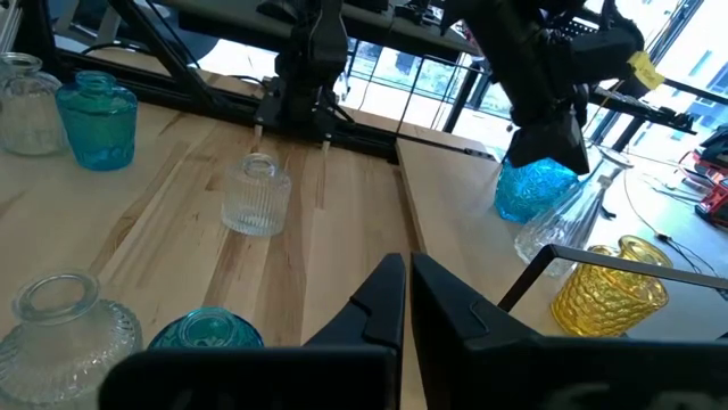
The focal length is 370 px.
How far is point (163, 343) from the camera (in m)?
0.199
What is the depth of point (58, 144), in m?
0.403
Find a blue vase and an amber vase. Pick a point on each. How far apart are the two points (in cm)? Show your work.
Blue vase: at (97, 104), depth ≈ 37.0 cm
Amber vase: at (607, 297), depth ≈ 32.5 cm
Gap across the image ≈ 52.4 cm
Depth gap = 37.0 − 32.5 = 4.5 cm
Straight-line distance = √(gap across the image² + depth gap²) = √(52.4² + 4.5²) = 52.6 cm
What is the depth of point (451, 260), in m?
0.396
